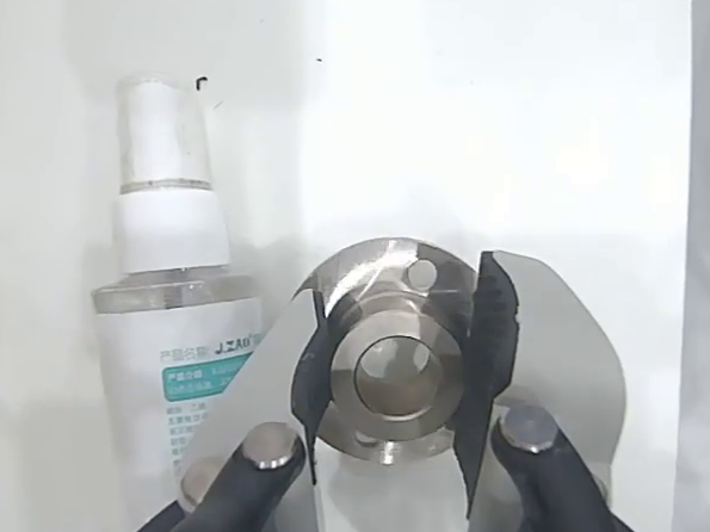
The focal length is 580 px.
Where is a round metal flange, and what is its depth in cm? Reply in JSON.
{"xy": [393, 298], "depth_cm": 12.7}
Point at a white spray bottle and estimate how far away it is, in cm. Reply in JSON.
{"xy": [180, 325], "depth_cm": 13.0}
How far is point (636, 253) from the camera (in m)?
0.15
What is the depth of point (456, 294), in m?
0.13
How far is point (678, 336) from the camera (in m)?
0.15
